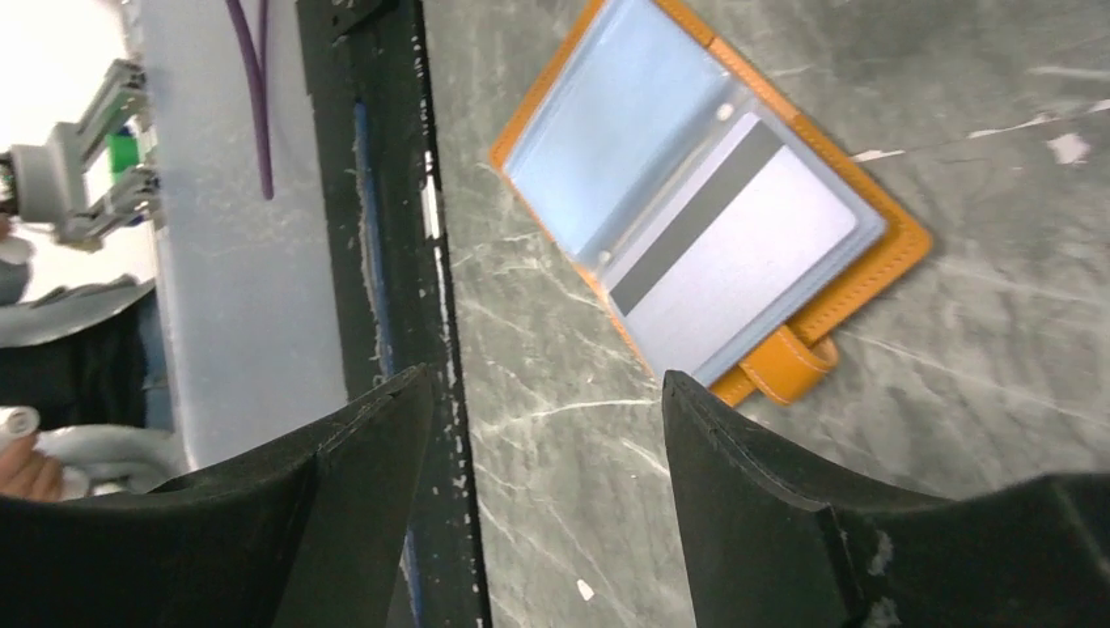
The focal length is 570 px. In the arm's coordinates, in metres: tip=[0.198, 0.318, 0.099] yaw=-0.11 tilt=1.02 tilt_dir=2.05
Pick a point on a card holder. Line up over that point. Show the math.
Card holder: at (729, 234)
Where the gripper would land: (687, 350)
Gap right in the image ~ 0.014 m
Gap up in the image ~ 0.041 m
Image right, in the arm's axes = (cos(yaw), sin(yaw)) = (cos(-0.11), sin(-0.11)) = (0.994, -0.110)
Image up, in the arm's axes = (-sin(yaw), cos(yaw)) = (0.110, 0.994)
Move = gap right * image right + gap up * image up = 0.014 * (0.994, -0.110) + 0.041 * (0.110, 0.994) = (0.018, 0.039) m
Goal = tip + move = (0.198, 0.318) + (0.018, 0.039) = (0.216, 0.357) m
Length of the move = sqrt(0.018**2 + 0.039**2) = 0.043 m
Lined up before the move (within 0.02 m)? 0.043 >= 0.02, so no
